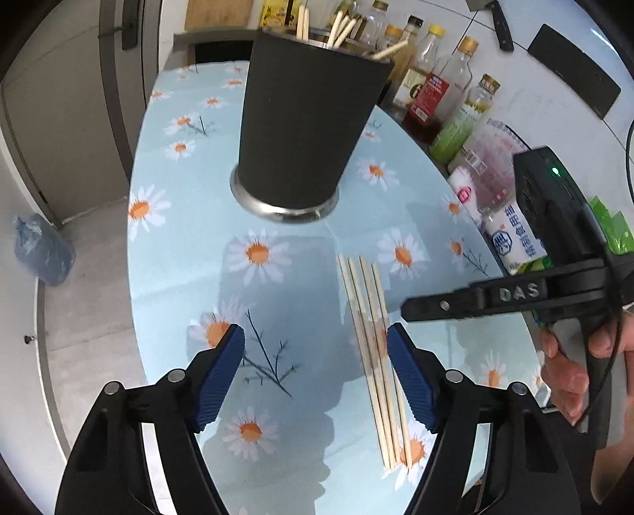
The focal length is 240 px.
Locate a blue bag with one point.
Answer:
(40, 250)

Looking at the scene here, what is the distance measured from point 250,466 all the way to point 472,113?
0.54 metres

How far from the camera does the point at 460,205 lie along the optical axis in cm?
33.0

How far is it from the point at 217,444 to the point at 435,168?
0.45 metres

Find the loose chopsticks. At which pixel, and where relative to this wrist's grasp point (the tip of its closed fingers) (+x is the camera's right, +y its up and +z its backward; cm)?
(373, 349), offset (4.6, -3.6, -6.3)

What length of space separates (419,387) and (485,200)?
0.35 m

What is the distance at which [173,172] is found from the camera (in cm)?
22.5

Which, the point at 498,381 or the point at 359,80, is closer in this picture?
the point at 359,80

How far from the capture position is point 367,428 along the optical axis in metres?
0.16

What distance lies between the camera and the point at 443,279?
10.02 inches

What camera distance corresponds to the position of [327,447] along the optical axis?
0.15 m

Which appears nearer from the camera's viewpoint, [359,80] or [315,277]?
[359,80]

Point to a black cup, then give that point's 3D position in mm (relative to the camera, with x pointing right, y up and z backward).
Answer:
(301, 131), at (-12, 94, -154)

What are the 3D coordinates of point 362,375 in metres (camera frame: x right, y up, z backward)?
(0.035, -0.089, -0.181)

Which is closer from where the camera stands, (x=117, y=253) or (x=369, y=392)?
(x=369, y=392)

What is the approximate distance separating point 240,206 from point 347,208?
0.375ft

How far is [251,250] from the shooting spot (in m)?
0.21

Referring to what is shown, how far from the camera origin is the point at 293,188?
20.5cm

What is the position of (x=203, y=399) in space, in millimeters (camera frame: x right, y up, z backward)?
(-40, -46, -68)

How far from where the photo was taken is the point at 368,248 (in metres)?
0.24
